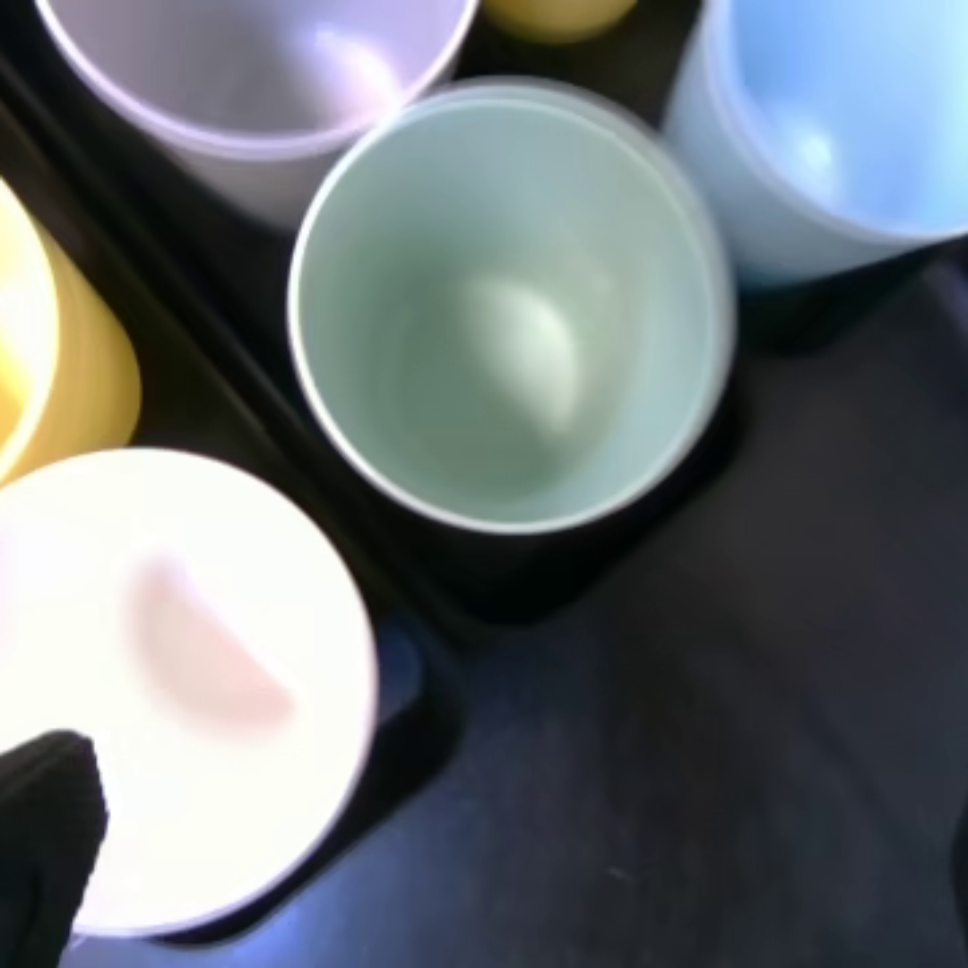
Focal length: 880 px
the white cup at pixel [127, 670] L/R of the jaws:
left
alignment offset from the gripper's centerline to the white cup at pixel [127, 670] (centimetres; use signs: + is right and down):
-7.2, 2.5
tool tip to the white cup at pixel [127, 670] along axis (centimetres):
5.1
